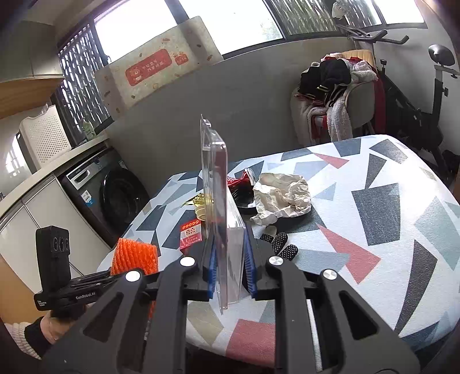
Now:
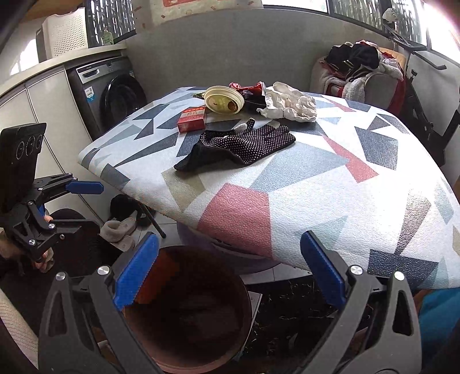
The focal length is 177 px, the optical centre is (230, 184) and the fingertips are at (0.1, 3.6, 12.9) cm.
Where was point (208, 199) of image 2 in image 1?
[228, 336]
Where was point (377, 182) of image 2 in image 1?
[379, 270]
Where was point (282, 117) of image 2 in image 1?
[277, 220]
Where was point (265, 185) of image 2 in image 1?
[272, 316]
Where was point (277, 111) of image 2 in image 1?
[270, 218]
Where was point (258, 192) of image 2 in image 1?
[267, 324]
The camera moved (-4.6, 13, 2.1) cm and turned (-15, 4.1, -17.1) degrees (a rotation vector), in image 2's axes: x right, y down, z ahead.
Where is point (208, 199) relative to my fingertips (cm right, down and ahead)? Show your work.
Same point in image 1: (228, 336)
Lens distortion: too large to triangulate
Depth by eye ≈ 20.3 cm
Right of the camera = (x − centre x) × depth ÷ focal length = (208 − 230) × 20.3 ÷ 177 = -2.5 cm
Down from the camera = (y − centre y) × depth ÷ focal length = (199 − 184) × 20.3 ÷ 177 = 1.7 cm
Offset = (right, down, depth) − fingertips = (-2.5, 1.7, 20.3) − (0.1, 3.6, 12.9) = (-2.6, -1.9, 7.4) cm
Is that point where the fingertips would close? no
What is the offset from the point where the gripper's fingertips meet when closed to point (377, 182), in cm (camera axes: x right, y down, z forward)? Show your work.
Same point in image 1: (379, 270)
Lens distortion: too large to triangulate
Depth by eye ≈ 18.0 cm
Right of the camera ≈ 20.2 cm
Down from the camera ≈ -0.3 cm
Offset = (right, down, depth) − fingertips = (20.2, -0.3, 18.0) − (0.1, 3.6, 12.9) = (20.1, -3.9, 5.1) cm
Is that point where the fingertips would close? no
